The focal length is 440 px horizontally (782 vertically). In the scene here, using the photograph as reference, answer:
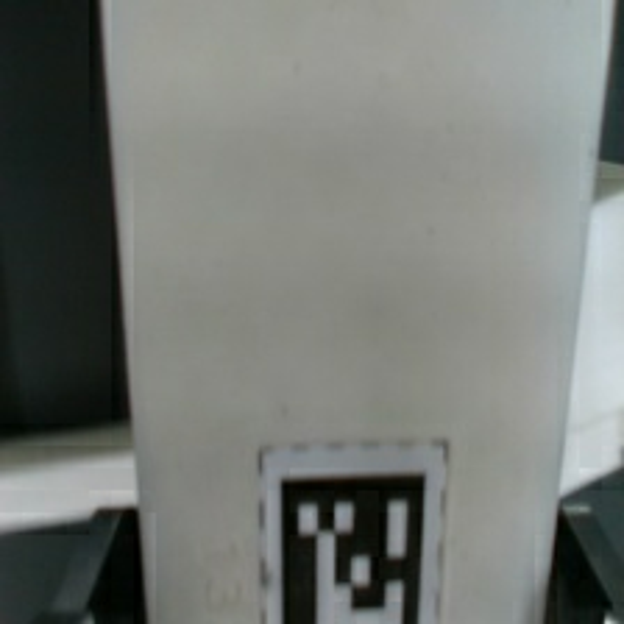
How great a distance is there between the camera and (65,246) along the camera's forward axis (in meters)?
0.268

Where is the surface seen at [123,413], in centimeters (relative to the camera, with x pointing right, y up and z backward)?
(-12.4, -3.9, -28.5)

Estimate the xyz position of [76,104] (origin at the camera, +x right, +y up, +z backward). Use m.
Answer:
(-0.140, 0.067, -0.258)

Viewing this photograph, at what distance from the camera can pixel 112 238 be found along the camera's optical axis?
0.271 m

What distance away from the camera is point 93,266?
27.2 cm

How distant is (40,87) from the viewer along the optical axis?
0.255m

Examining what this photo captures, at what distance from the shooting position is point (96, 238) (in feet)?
0.884

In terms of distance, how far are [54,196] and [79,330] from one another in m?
0.048

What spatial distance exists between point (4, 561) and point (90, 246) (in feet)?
0.448

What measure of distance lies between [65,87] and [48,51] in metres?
0.014

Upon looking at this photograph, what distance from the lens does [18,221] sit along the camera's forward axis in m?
0.264

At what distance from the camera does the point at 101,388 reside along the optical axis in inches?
11.10

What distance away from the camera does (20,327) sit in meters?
0.273

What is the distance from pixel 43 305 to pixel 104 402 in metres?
0.049

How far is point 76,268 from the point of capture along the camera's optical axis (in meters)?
0.271

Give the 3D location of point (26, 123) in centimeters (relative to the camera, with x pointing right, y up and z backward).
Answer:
(-16.9, 6.0, -25.7)

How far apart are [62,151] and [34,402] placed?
0.092 metres

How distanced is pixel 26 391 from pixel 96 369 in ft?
0.145
